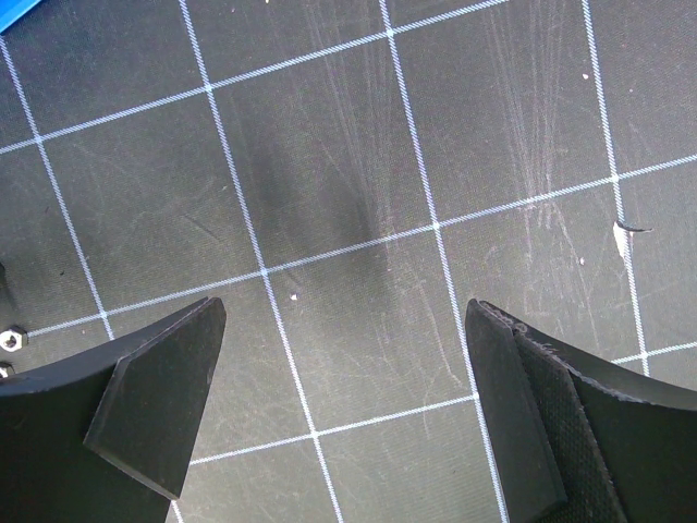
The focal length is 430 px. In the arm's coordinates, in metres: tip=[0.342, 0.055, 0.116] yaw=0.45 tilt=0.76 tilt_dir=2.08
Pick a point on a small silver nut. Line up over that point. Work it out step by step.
Small silver nut: at (15, 338)
Going straight down, the gripper lands at: (354, 271)
Error right in the image ≈ -0.209 m
Error up in the image ≈ -0.046 m
Image right, in the arm's axes = (cos(yaw), sin(yaw)) = (cos(0.45), sin(0.45)) = (0.900, 0.435)
Image up, in the arm's axes = (-sin(yaw), cos(yaw)) = (-0.435, 0.900)
Move = error right × image right + error up × image up = -0.209 × (0.900, 0.435) + (-0.046) × (-0.435, 0.900) = (-0.168, -0.132) m
Target = tip + move = (0.342, 0.055) + (-0.168, -0.132) = (0.174, -0.077) m
Distance to move = √((-0.168)² + (-0.132)²) = 0.214 m
Lined up already (within 0.02 m)? 0.214 ≥ 0.02, so no
